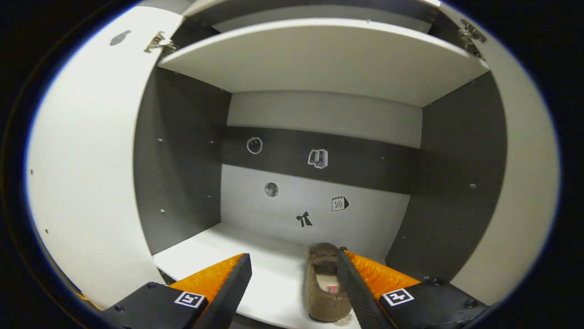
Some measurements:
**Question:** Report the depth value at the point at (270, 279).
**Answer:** Approximately 11.2 inches.

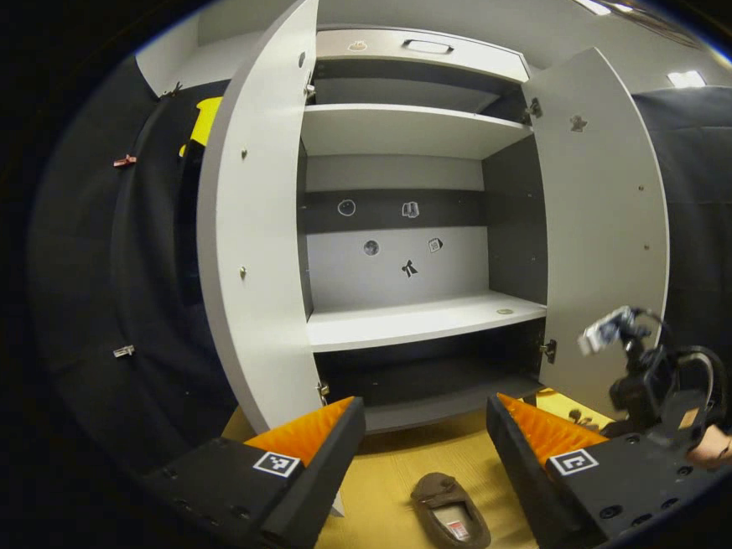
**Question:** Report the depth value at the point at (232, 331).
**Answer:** Approximately 6.0 inches.

